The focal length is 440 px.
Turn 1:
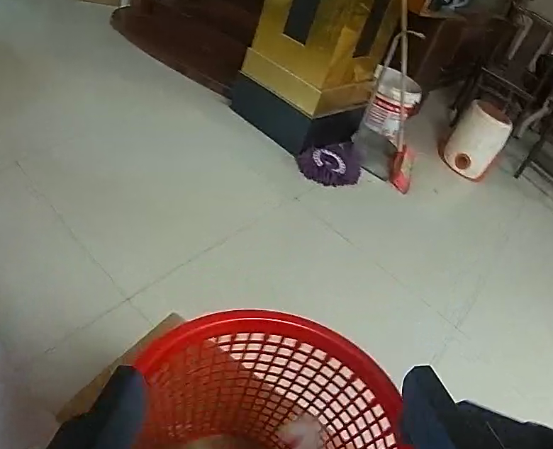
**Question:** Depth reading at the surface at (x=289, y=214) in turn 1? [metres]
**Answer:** 1.6

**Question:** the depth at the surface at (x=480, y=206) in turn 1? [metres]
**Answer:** 2.1

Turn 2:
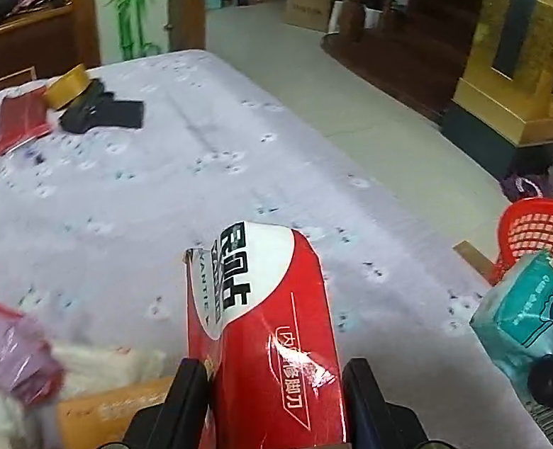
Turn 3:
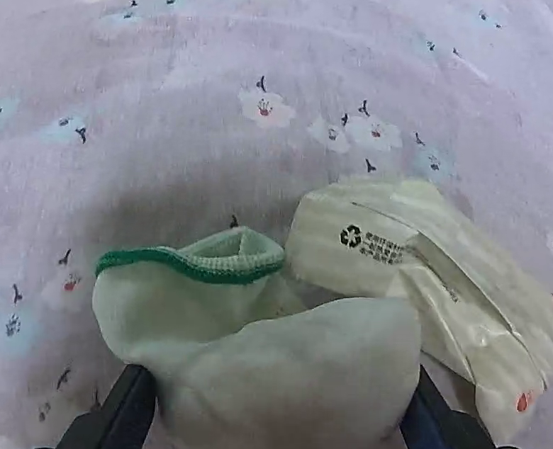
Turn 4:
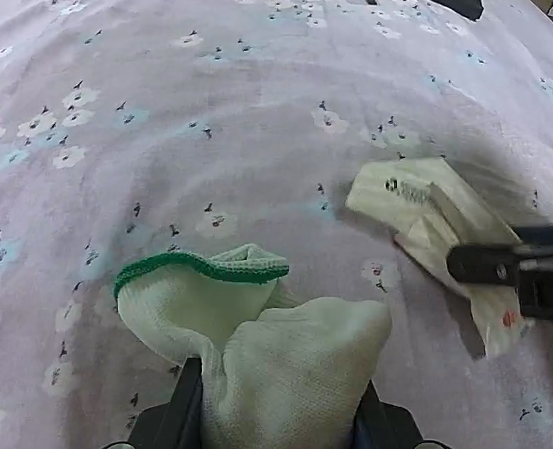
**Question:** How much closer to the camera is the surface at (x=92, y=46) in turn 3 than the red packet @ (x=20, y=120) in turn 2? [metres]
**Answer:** 0.3

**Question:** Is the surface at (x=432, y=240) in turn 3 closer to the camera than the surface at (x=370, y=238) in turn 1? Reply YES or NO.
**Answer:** YES

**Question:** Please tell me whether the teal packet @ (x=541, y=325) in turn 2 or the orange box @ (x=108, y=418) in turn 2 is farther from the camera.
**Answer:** orange box

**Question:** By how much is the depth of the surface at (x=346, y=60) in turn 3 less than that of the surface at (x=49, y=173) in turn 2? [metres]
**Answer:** 0.2

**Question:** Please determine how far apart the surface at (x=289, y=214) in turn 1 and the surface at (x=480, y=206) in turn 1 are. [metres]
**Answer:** 1.1

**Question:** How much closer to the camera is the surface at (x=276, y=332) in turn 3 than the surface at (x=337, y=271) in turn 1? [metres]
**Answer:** 1.4

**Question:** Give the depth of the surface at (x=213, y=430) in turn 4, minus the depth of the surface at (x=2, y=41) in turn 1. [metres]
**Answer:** -2.1

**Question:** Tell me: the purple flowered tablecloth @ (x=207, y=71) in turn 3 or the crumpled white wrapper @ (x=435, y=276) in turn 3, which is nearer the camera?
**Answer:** crumpled white wrapper

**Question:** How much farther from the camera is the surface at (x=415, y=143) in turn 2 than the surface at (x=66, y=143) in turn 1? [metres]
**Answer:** 0.5

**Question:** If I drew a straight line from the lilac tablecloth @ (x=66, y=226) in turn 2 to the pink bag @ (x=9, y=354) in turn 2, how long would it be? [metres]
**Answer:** 0.2

